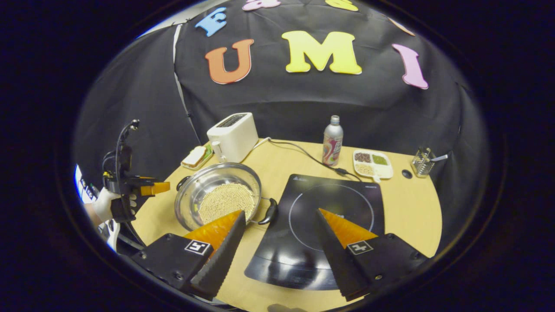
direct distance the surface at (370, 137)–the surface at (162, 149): 1.189 m
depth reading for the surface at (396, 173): 0.391 m
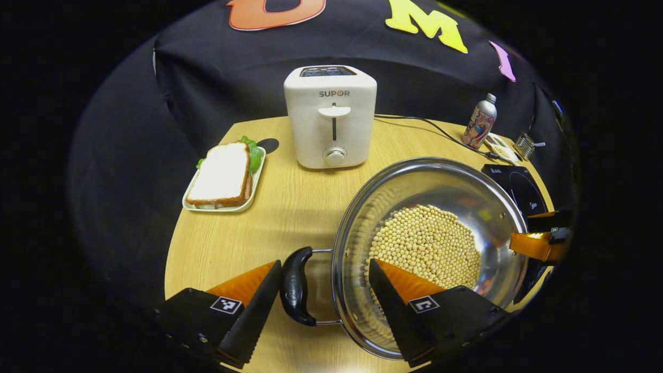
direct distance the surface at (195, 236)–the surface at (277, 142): 0.248 m
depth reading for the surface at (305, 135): 0.217 m
